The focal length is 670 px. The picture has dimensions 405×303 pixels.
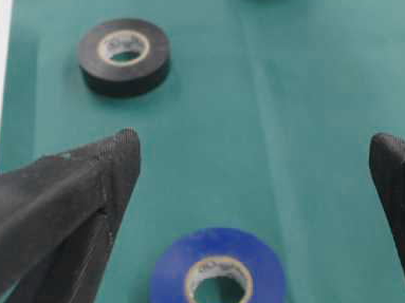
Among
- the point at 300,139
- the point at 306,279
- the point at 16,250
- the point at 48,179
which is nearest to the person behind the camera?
the point at 16,250

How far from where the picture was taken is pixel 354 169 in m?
0.444

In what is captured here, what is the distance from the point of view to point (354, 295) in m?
0.387

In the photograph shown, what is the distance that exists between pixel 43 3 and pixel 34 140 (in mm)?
147

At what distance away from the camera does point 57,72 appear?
506mm

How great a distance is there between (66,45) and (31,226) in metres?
0.436

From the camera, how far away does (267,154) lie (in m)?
0.454

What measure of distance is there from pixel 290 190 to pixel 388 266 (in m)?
0.078

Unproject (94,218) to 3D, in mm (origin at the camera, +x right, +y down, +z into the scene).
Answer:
(-23, 14, 144)

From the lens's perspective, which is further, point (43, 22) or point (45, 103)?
point (43, 22)

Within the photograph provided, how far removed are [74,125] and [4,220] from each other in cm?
37.7

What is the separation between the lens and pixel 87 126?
1.549ft

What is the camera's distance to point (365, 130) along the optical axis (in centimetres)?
46.6

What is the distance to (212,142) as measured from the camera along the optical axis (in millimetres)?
462

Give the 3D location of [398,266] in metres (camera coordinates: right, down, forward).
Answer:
(0.117, 0.069, 0.398)

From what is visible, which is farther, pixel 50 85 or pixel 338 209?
pixel 50 85

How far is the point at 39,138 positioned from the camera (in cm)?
46.6

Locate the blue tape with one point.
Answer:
(220, 286)
